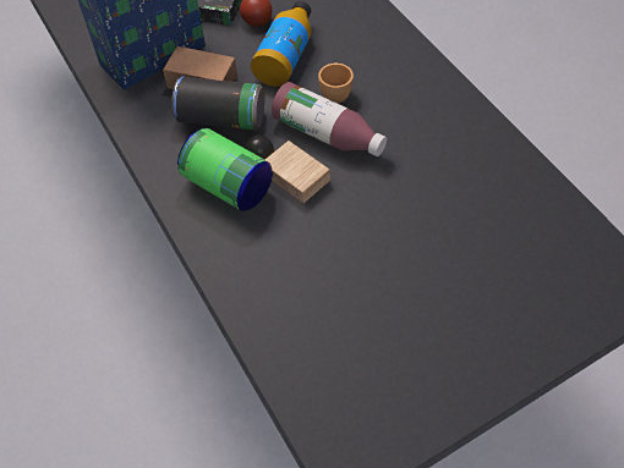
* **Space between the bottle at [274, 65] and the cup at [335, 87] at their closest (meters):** 0.045
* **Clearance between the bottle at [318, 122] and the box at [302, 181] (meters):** 0.028
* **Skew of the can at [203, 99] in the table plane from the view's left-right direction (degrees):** 9
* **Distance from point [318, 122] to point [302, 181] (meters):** 0.092
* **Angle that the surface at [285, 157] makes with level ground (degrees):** 0
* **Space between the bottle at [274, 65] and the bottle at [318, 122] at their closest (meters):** 0.027
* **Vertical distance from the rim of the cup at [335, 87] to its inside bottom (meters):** 0.035
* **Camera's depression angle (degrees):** 56
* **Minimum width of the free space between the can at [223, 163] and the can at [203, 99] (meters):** 0.033
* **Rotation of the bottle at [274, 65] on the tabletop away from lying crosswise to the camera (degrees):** 71
